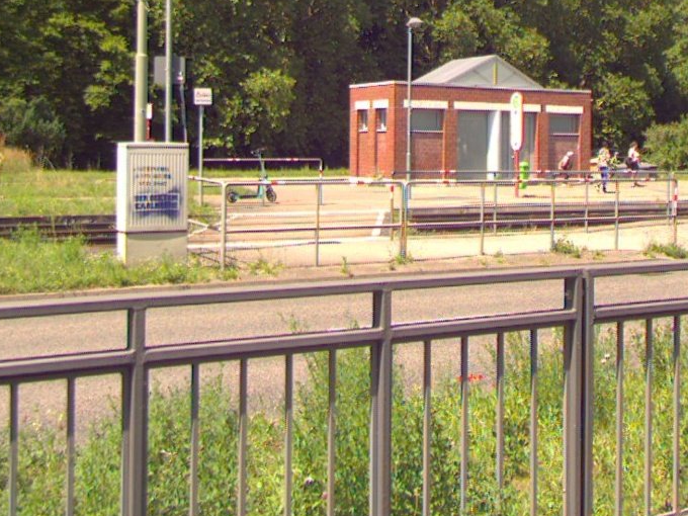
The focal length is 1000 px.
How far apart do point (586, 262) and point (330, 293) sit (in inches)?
184

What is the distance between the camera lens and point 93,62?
51.1 m

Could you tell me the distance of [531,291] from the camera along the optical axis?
10.7 m

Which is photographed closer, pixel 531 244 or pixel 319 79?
pixel 531 244

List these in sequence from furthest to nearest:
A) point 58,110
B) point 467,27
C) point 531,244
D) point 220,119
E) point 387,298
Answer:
1. point 467,27
2. point 220,119
3. point 58,110
4. point 531,244
5. point 387,298

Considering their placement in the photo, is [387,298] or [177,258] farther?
[177,258]

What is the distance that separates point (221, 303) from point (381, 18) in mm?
56557

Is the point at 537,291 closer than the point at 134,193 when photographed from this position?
Yes

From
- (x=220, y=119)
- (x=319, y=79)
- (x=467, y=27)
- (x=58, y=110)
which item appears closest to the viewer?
(x=58, y=110)

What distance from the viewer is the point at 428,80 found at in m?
32.8

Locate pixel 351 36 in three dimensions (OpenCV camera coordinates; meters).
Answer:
(0.52, -14.88, 68.95)

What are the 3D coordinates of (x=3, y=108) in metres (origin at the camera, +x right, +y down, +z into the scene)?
(-15.96, -6.77, 46.90)

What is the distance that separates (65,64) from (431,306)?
152 feet

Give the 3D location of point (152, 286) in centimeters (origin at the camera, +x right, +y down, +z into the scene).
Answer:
(-205, 28, 1095)

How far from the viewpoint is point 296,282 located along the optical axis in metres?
11.7

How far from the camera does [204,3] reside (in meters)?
52.7

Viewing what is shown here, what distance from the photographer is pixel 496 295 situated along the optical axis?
33.9 feet

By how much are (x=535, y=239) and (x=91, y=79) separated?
39.9 metres

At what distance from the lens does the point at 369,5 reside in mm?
64576

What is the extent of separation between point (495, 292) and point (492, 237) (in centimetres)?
460

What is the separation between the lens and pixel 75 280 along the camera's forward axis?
10.6 m

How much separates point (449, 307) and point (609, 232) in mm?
7465

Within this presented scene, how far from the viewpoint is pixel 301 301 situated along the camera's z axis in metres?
10.2
